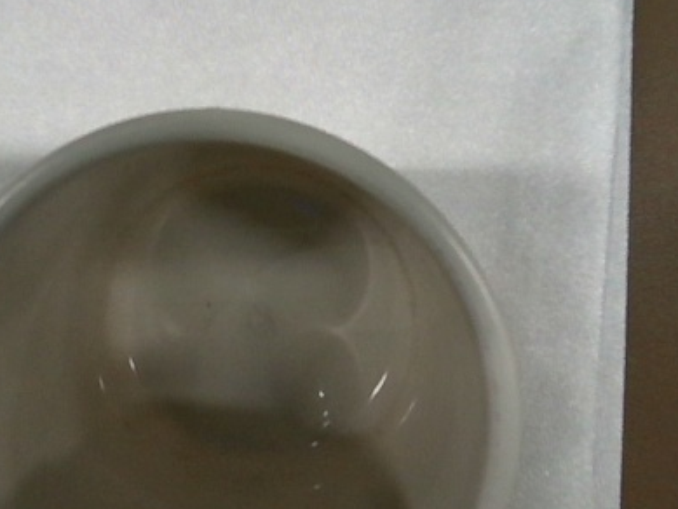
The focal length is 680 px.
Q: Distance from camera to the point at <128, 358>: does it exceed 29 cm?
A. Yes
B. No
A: B.
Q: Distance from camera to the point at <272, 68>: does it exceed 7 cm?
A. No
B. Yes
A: B.
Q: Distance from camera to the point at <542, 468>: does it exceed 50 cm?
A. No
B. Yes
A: A.
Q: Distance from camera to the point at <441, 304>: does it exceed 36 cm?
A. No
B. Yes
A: A.
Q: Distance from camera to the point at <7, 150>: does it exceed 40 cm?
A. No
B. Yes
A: A.
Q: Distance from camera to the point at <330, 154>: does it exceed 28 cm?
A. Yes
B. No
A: B.
